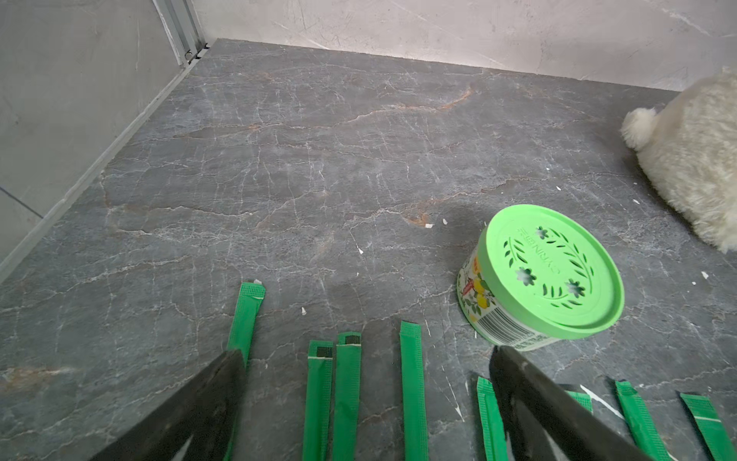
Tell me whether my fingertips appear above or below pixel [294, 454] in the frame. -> above
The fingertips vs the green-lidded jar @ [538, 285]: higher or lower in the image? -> lower
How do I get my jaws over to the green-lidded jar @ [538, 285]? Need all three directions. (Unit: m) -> 0.082 right, 0.006 up, 0.035 forward
